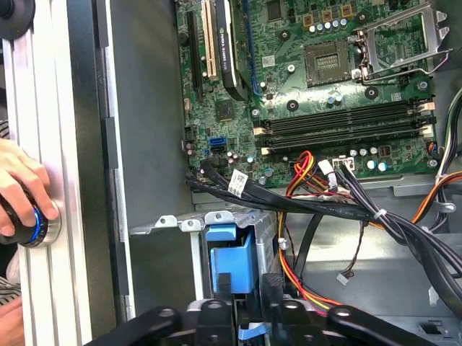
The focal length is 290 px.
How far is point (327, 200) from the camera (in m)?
0.24
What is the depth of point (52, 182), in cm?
39.8
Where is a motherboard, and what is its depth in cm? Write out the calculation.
Pixel: (275, 90)
Endpoints: (183, 95), (432, 84)
Span in the image = sqrt((432 - 183)**2 + (95 - 84)**2) = 249 px
Actual span ~ 24.6 cm
Depth = focal length * actual span / span in the image = 290 * 24.6 / 249 = 28.7 cm
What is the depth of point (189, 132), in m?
0.32
